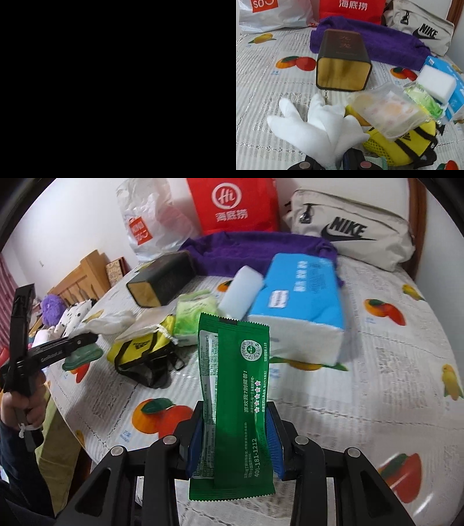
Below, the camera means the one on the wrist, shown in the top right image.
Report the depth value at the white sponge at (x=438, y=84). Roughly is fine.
About 21 cm.
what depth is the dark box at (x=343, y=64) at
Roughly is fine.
About 19 cm.
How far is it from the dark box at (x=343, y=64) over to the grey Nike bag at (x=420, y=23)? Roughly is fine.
About 46 cm.
